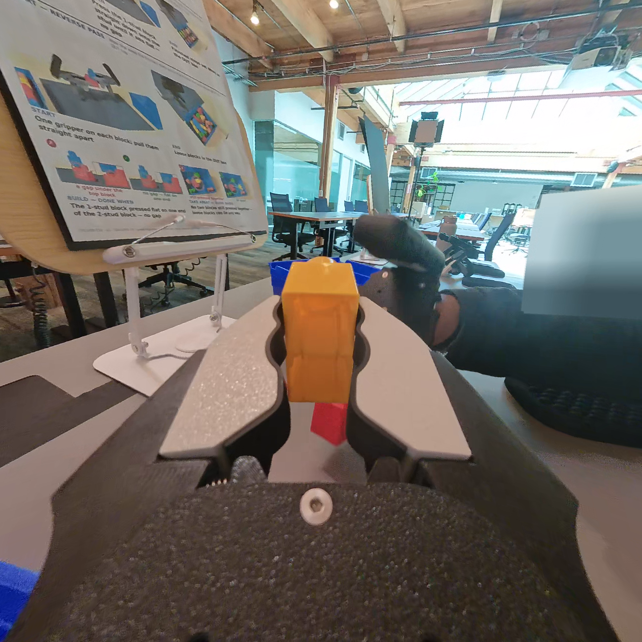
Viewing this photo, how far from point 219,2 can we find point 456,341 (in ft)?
20.230

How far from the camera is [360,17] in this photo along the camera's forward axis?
3.909 meters

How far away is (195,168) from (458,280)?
1010mm

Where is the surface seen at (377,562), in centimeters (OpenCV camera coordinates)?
(0.9, 3.8, 4.3)

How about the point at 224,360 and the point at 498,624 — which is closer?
the point at 498,624

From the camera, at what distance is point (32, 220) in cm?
22.9

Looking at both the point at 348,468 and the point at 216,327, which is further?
the point at 216,327

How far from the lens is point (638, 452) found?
30.7cm

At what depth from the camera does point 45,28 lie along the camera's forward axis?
24.2cm

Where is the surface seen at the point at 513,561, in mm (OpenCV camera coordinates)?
(31, 38, 43)

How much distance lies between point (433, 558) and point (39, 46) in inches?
17.09

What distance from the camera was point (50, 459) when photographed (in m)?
0.241

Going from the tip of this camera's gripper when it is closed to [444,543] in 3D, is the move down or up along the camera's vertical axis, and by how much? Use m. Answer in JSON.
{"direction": "down", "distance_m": 0.046}

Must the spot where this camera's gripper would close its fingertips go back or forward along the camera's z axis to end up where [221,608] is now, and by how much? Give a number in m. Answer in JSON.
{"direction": "back", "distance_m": 0.106}

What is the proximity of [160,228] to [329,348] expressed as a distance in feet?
0.928

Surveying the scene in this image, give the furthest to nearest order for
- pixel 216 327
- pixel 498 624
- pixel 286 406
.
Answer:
pixel 216 327, pixel 286 406, pixel 498 624

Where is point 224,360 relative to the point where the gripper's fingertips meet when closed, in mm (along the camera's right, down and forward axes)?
(-30, 22, -56)

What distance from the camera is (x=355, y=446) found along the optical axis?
0.249 feet

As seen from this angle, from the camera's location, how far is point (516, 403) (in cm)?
37.1

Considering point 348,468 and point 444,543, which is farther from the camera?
point 348,468

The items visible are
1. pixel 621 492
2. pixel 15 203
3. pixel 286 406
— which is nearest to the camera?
pixel 286 406

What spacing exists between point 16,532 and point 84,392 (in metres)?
0.160

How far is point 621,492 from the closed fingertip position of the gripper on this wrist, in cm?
35.9

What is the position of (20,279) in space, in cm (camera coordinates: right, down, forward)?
(-218.2, -30.3, 195.9)

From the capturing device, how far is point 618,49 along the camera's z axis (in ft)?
9.776

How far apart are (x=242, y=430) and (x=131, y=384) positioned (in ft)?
1.144

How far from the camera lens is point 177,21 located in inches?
14.15
